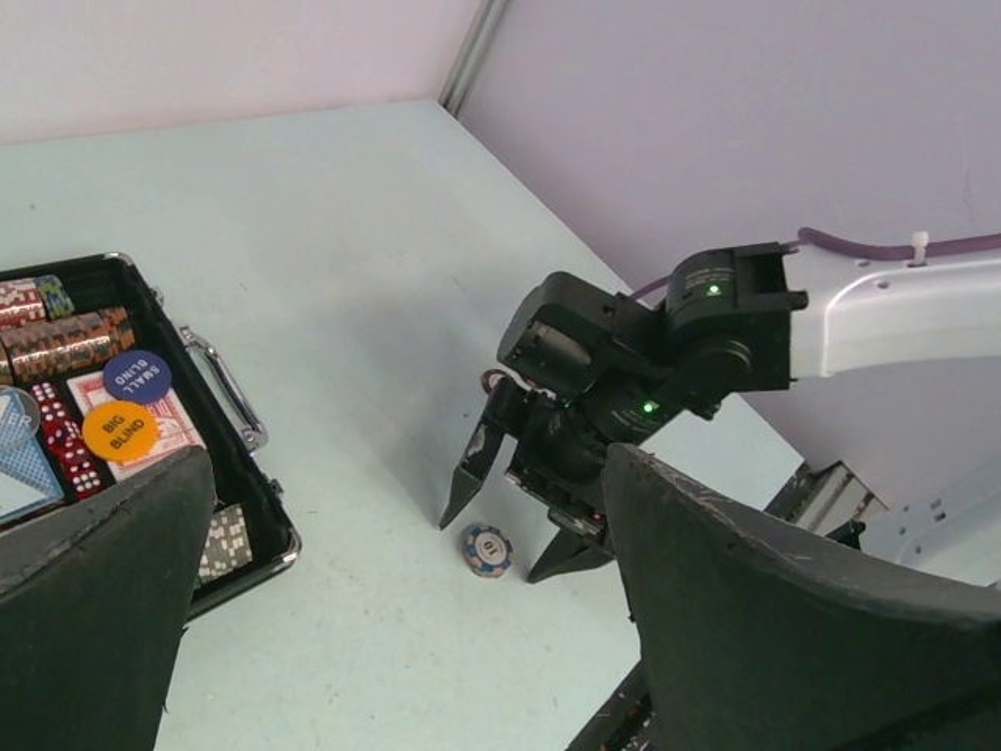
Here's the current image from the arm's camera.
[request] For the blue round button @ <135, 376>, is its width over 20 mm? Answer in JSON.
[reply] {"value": true}
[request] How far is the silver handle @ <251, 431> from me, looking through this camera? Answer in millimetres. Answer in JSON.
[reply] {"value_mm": 520}
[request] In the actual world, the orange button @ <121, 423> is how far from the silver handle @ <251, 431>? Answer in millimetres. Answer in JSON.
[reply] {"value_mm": 94}
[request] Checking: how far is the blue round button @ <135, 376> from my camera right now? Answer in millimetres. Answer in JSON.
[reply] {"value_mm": 495}
